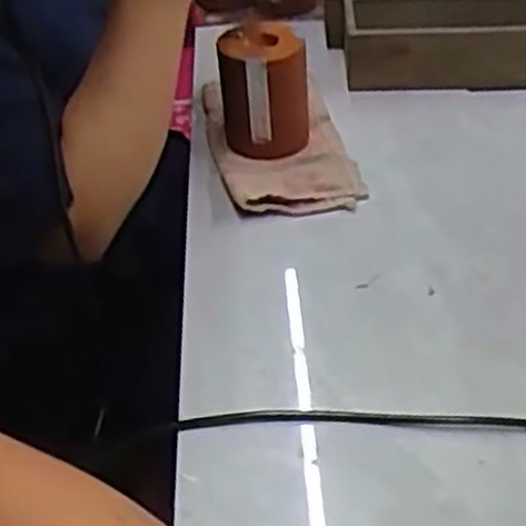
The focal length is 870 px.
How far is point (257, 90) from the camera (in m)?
0.801
